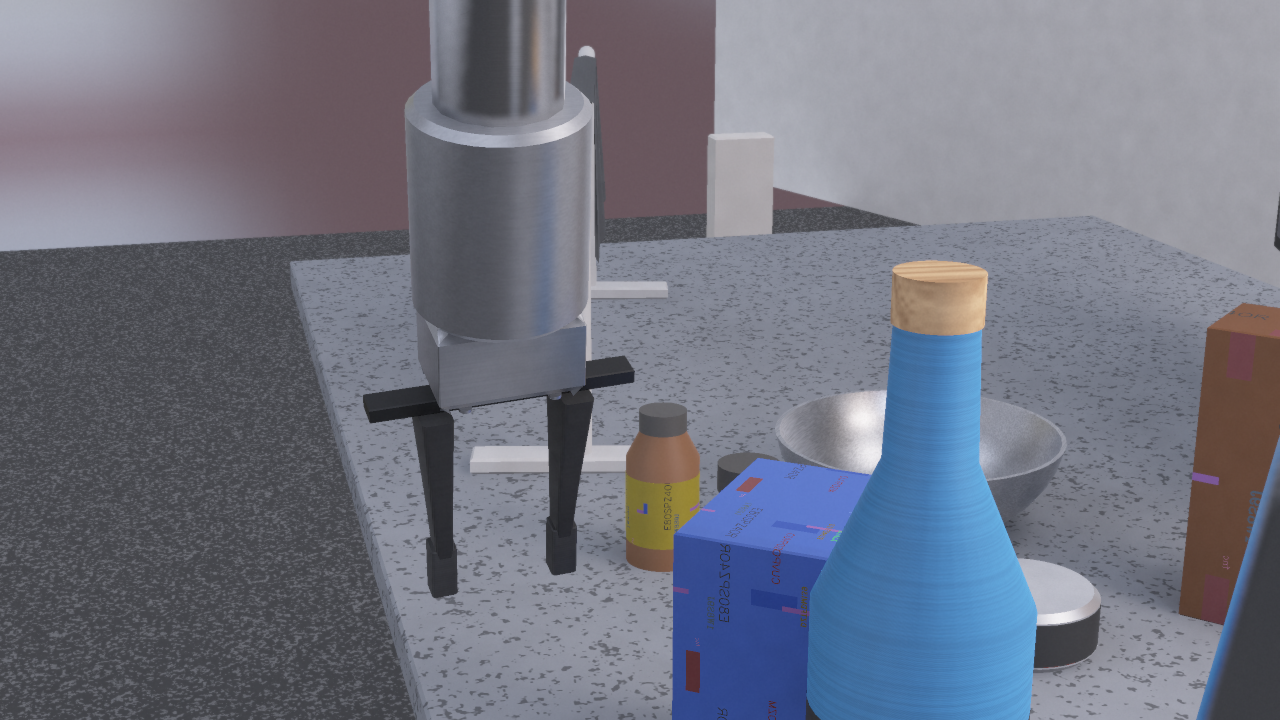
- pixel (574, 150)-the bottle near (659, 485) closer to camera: Pixel (574, 150).
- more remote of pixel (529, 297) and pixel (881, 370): Pixel (881, 370).
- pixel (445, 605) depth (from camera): 39.7 inches.
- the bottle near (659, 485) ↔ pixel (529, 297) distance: 18.7 inches.
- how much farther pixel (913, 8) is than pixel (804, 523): 182.1 inches.
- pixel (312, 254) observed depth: 196.8 inches.
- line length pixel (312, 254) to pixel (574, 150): 178.9 inches.
